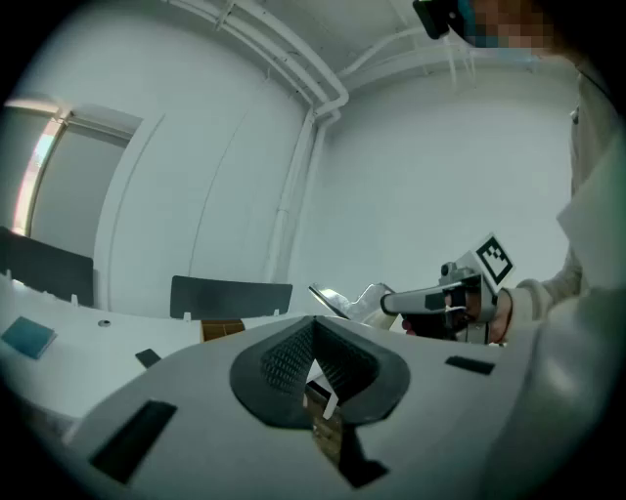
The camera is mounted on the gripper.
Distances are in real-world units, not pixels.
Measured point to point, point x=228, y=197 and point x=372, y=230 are 1058 mm apart.
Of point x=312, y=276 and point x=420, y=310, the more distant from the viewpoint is point x=312, y=276.
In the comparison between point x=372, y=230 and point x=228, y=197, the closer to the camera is point x=228, y=197.
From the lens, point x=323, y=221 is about 1400 mm away.
